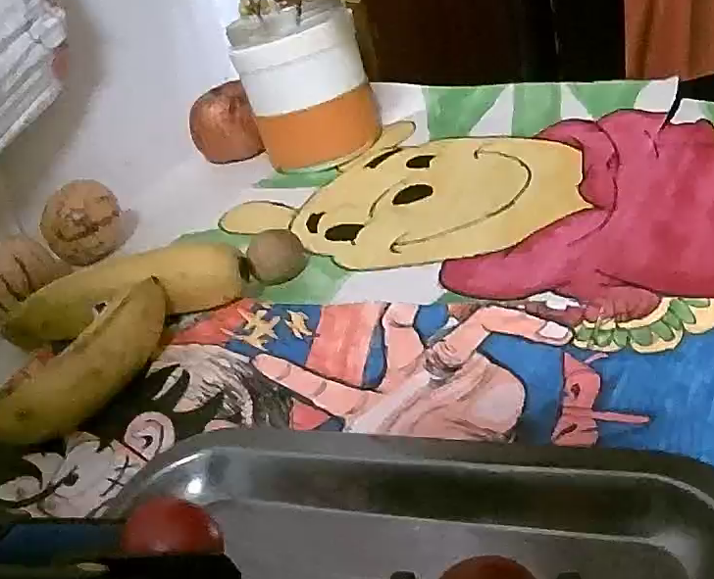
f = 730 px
Input: Of the two, the spot at [116, 317] and the matte reddish apple at [222, 123], which is closest to the camera?
Output: The spot at [116, 317]
Input: Of the two, the spot at [640, 498] and the cylindrical white-and-orange jar at [305, 89], which is closest to the camera?
Output: The spot at [640, 498]
Input: Of the two, the spot at [688, 344] and the spot at [625, 119], which is closest to the camera?
Output: The spot at [688, 344]
Input: Of the two, the spot at [433, 362] and the spot at [610, 455], which is closest to the camera?
Output: The spot at [610, 455]
Input: Work out how far the spot at [559, 236] is from the camera's viewpoint.
Output: ~12.7 in
Input: Q: distance between the matte reddish apple at [222, 123] and the cylindrical white-and-orange jar at [305, 89]?
Output: ~3.9 in
Input: How far apart, point to point, are the spot at [116, 317] and the spot at [625, 119]?
Output: ~11.7 in
